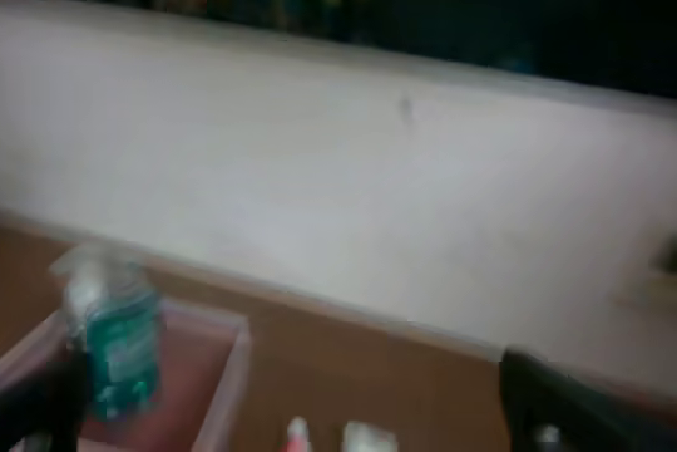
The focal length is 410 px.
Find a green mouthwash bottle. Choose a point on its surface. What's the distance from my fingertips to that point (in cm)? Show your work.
Where the fingertips would meet: pixel (282, 374), depth ~ 9.5 cm
Green mouthwash bottle: pixel (109, 309), depth ~ 38.3 cm
Ahead = object depth - fingertip depth = 38.3 - 9.5 = 28.8 cm
Right of the fingertips ~ -16.4 cm
Down from the fingertips ~ 4.5 cm
Total distance = sqrt(ahead**2 + right**2 + down**2) = sqrt(28.8**2 + (-16.4)**2 + 4.5**2) = 33.4 cm
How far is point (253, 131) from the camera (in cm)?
62.2
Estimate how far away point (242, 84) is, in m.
0.60
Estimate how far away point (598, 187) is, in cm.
53.1
